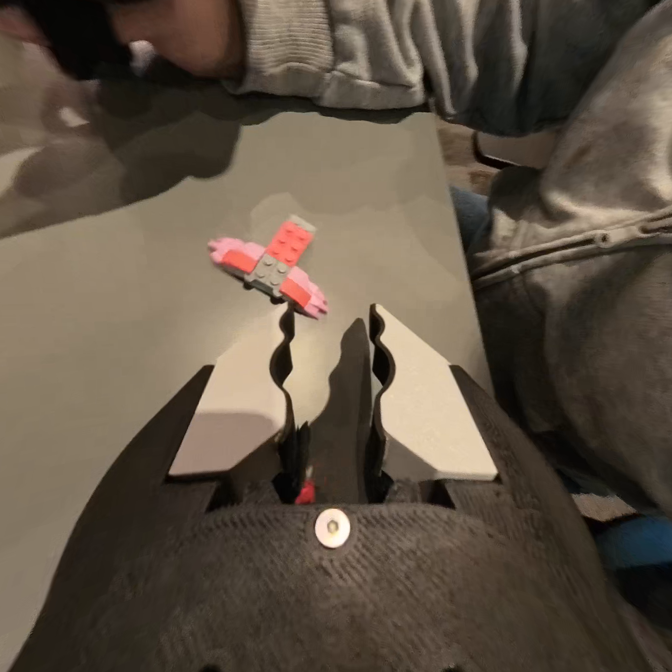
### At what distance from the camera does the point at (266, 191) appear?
Roughly 16.9 cm.

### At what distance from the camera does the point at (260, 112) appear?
Roughly 18.1 cm.

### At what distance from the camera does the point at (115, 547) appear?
Roughly 5.1 cm.

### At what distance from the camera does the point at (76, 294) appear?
Roughly 12.7 cm.

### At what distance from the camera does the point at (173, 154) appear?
Roughly 15.7 cm.

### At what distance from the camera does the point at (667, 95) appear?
Roughly 14.2 cm.

